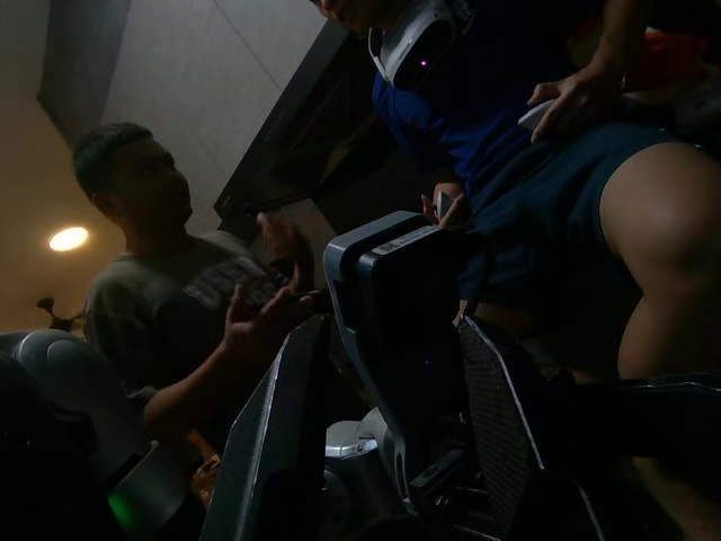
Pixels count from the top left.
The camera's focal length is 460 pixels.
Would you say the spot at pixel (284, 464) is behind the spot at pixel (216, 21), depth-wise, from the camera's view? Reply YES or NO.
NO.

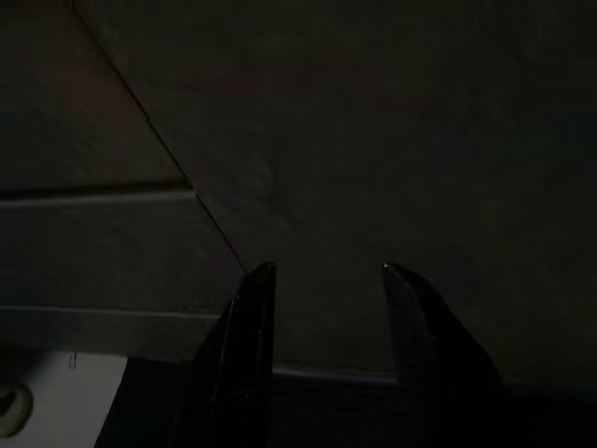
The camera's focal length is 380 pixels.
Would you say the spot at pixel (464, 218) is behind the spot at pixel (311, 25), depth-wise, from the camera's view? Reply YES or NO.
YES.

